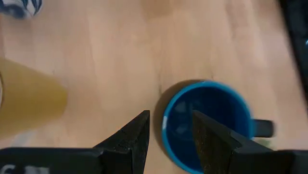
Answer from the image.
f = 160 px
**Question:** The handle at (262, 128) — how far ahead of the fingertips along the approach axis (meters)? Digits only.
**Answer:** 0.124

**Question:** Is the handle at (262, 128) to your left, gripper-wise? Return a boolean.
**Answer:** false

